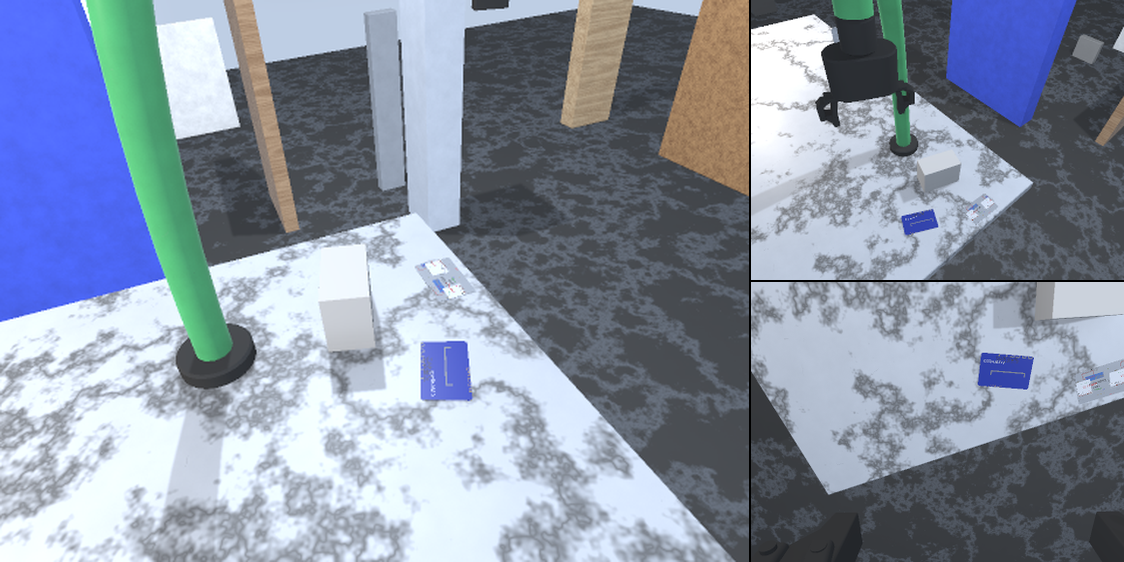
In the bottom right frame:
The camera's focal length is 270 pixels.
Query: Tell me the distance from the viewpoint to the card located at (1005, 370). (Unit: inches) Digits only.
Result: 17.6
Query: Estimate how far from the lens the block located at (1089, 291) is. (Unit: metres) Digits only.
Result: 0.335
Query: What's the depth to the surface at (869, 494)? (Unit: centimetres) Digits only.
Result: 136.7
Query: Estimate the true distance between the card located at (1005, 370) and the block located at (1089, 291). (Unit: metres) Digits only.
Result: 0.156
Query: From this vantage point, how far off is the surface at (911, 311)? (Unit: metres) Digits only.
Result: 0.429
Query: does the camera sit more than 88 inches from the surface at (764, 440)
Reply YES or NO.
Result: NO
